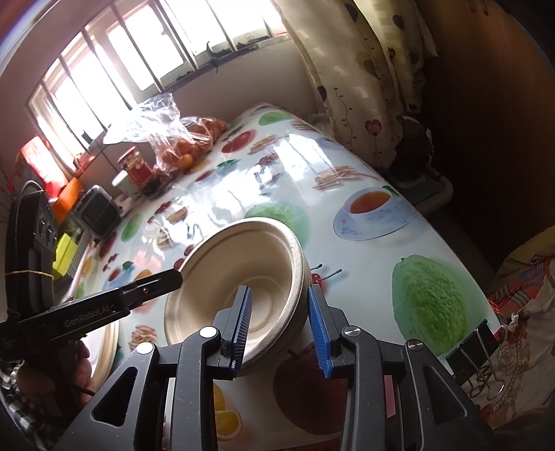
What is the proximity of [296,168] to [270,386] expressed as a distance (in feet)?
0.902

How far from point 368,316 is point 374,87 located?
0.468 m

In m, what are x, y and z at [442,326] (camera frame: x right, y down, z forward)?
(0.131, 0.072, 0.120)

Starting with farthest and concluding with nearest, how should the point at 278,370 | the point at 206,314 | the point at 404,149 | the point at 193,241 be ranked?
the point at 404,149
the point at 193,241
the point at 206,314
the point at 278,370

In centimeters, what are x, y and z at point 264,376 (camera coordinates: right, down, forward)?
(-1.1, 11.9, 15.3)

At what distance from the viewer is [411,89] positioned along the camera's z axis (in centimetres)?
53.5

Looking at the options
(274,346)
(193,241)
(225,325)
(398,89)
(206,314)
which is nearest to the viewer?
(225,325)

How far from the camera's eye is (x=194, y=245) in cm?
29.1

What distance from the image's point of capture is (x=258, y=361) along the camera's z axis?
0.106 metres

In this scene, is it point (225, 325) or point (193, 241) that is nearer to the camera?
point (225, 325)

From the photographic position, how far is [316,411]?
0.393ft

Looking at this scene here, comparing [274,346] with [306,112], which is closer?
[274,346]

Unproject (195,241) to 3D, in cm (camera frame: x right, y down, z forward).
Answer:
(-11.8, 0.9, 29.5)

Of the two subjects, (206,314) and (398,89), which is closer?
(206,314)

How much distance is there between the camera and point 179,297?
176 millimetres

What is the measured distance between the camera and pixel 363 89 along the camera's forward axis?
37.1 cm

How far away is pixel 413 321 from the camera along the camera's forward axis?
5.21 inches

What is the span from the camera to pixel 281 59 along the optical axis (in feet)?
1.772

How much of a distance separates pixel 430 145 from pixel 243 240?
26.38 inches

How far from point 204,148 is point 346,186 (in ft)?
1.287

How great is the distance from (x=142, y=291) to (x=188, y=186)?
34.6 centimetres

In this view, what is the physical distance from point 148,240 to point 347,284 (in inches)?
14.01

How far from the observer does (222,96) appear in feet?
1.933
